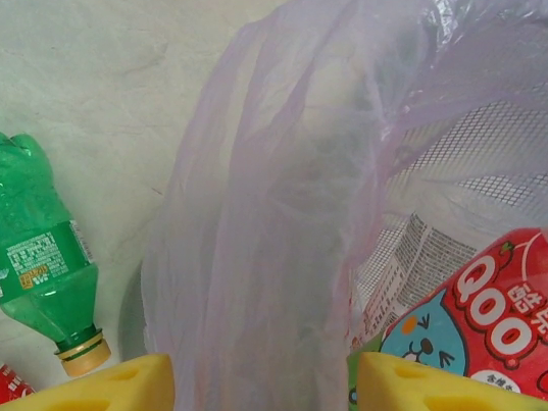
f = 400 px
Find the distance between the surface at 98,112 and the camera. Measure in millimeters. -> About 327 millimeters.
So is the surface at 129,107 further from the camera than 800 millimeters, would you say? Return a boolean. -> False
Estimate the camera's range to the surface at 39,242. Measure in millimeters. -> About 237 millimeters.
